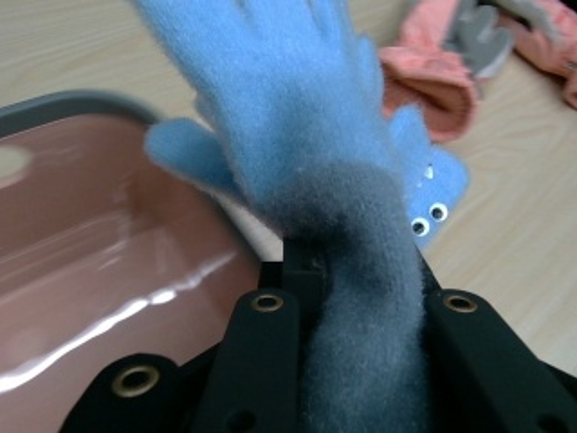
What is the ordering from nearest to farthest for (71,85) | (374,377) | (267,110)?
1. (374,377)
2. (267,110)
3. (71,85)

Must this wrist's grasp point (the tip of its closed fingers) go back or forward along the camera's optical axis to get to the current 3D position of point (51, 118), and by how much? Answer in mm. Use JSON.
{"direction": "forward", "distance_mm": 56}

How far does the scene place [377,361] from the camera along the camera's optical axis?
71 millimetres

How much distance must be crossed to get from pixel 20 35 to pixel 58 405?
271mm

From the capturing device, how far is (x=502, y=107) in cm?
36.4

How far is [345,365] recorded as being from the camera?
73mm

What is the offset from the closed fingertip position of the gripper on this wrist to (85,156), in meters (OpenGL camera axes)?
(-0.113, 0.036, -0.079)

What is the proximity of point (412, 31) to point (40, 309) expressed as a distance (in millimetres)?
331

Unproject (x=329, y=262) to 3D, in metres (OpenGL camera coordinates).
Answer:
(0.009, -0.010, -0.085)

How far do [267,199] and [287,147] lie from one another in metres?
0.01

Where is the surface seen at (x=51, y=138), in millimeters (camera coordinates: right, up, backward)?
(-104, 35, -175)

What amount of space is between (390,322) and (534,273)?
10.05 inches

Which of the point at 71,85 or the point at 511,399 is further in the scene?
the point at 71,85

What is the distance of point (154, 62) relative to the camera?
312 mm

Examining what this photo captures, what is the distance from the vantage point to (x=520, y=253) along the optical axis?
280 mm

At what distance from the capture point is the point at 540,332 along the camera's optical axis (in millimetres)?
251

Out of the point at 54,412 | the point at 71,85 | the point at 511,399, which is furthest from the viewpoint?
the point at 71,85

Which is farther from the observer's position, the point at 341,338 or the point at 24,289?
the point at 24,289

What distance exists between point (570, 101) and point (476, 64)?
0.13m

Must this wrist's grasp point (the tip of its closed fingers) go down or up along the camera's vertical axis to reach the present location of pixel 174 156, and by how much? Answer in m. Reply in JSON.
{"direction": "up", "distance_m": 0.023}

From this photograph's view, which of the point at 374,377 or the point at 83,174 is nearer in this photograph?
the point at 374,377

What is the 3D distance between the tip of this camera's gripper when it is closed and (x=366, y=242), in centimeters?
3.1

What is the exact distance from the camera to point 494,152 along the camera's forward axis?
0.33 m

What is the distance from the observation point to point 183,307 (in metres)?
0.22

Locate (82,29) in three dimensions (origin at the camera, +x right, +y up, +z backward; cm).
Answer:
(-16.5, 15.0, -31.6)

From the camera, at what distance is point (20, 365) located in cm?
19.6

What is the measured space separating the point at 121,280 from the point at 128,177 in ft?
0.19
